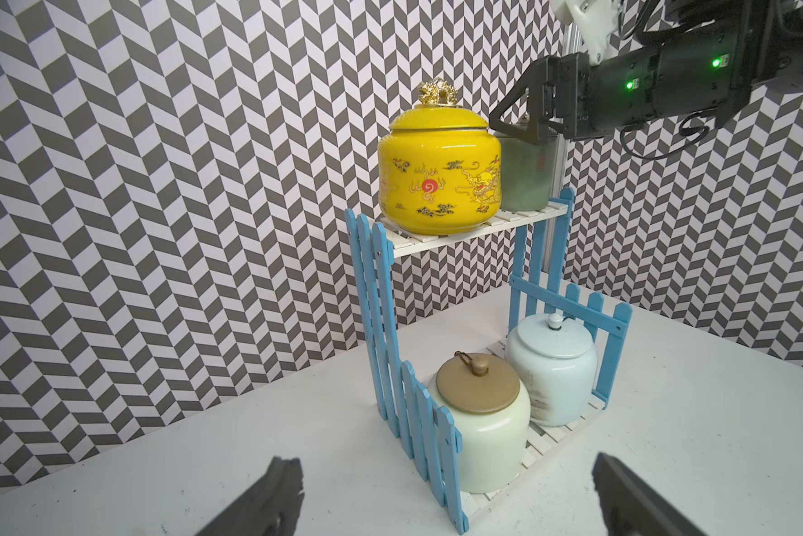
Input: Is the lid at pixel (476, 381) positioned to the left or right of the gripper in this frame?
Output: Right.
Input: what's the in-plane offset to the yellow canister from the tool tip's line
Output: Right: 0.008 m, up: 0.069 m.
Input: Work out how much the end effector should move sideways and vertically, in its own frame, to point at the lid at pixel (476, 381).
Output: Right: 0.056 m, down: 0.163 m.
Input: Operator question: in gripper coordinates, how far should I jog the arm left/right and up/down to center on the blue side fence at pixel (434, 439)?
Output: Right: 0.005 m, down: 0.174 m.
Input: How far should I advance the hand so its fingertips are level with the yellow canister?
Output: 0.223 m.
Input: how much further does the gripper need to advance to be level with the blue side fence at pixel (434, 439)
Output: 0.146 m.
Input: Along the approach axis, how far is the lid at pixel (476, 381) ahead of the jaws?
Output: 0.212 m.
